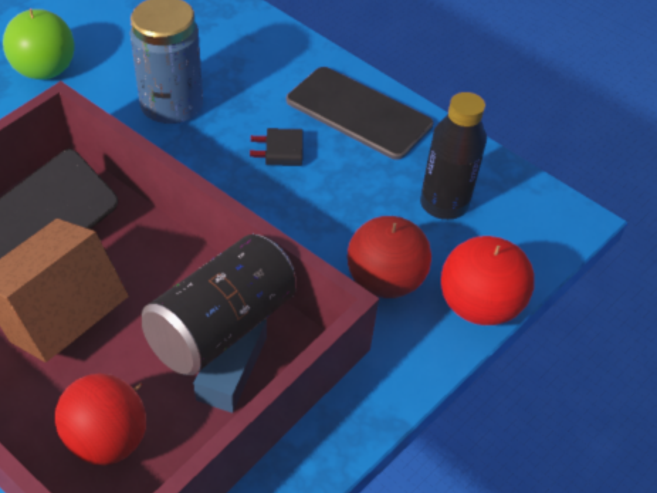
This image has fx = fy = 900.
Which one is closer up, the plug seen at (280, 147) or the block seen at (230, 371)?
the block
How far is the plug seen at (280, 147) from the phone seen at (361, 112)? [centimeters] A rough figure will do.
11 centimetres
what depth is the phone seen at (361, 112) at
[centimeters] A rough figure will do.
97 centimetres
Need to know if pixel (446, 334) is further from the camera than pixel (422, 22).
no
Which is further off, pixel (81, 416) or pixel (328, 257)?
pixel (328, 257)
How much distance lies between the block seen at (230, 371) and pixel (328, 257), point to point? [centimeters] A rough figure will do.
17 centimetres
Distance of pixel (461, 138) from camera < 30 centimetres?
no
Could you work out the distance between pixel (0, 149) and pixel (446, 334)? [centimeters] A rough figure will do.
46 centimetres
